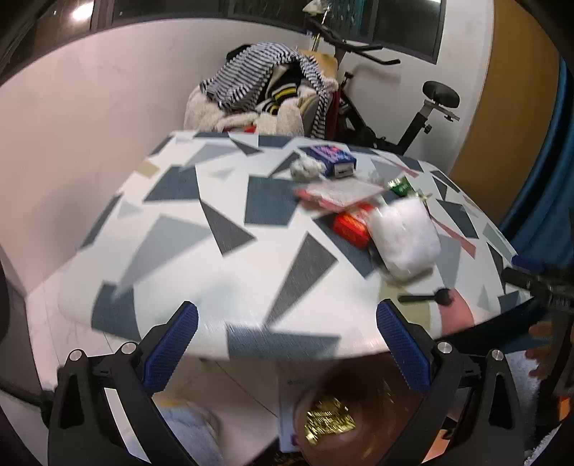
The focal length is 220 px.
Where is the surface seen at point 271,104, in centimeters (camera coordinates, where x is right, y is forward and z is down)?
(-5.3, 75.6, -52.5)

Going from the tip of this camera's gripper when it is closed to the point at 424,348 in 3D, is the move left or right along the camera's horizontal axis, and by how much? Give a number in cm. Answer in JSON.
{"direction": "right", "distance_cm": 5.6}

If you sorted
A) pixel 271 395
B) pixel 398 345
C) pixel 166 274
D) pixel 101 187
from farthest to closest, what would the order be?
pixel 101 187 > pixel 271 395 > pixel 166 274 > pixel 398 345

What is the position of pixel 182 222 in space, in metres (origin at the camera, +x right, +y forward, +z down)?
(-0.154, 0.307, -0.024)

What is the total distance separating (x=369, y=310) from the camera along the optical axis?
0.237 metres

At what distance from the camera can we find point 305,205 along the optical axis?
36.7cm

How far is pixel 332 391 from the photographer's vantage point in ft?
1.537

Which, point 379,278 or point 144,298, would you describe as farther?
point 379,278

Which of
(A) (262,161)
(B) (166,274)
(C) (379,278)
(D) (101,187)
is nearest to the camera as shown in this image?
(B) (166,274)

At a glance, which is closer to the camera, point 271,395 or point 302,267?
point 302,267

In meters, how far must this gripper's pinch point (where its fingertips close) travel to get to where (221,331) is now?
0.116

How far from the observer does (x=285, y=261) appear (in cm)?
27.9

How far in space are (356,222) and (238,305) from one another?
20.1 cm

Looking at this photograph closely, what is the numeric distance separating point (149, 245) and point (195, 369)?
19.98 inches

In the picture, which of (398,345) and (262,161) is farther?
(262,161)

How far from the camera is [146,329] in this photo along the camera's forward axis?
0.190 m

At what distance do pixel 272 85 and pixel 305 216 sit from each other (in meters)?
0.699

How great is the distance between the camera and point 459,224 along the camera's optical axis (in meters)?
0.397

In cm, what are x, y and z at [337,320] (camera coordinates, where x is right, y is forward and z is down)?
(5.7, 22.7, 9.1)

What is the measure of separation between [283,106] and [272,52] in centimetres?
30.7

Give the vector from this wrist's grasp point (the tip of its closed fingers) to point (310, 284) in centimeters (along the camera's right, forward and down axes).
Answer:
(3.1, 12.7, 2.1)

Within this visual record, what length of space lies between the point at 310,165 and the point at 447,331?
0.366 metres

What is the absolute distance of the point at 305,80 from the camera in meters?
0.717

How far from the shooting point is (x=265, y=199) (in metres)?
0.368

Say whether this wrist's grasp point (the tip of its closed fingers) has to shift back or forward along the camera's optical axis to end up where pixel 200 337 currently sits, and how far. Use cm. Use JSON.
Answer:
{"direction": "forward", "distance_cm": 6.7}

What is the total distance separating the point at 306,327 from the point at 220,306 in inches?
3.71

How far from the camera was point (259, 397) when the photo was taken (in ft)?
1.740
